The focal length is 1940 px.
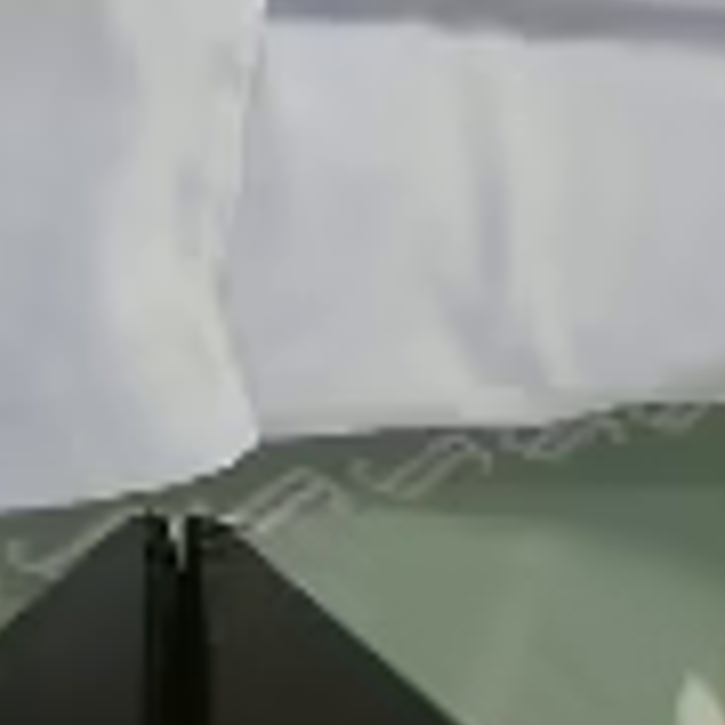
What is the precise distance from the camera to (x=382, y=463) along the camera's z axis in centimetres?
34.1

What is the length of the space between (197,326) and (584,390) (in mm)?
91

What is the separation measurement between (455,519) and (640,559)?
0.159 feet

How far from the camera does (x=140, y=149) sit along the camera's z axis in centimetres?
30.6

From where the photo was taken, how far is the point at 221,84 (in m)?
0.317

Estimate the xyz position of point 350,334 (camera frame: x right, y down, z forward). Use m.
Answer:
(-0.002, -0.005, 0.339)

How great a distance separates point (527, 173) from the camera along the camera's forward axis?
0.363m

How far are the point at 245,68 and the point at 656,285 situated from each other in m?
0.103

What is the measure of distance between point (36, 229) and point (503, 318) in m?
0.100

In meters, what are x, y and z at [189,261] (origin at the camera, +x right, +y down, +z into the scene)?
(-0.028, -0.016, 0.311)

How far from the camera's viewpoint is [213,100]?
1.037 ft

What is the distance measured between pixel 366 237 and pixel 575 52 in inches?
2.45

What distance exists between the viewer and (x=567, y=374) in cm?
36.8

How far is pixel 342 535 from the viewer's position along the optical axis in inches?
13.19

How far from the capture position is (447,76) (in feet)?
1.158

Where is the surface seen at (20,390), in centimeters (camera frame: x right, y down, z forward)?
(-5.2, 0.4, 29.3)

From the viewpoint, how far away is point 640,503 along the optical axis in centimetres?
38.0

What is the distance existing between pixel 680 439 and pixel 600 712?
0.056 metres
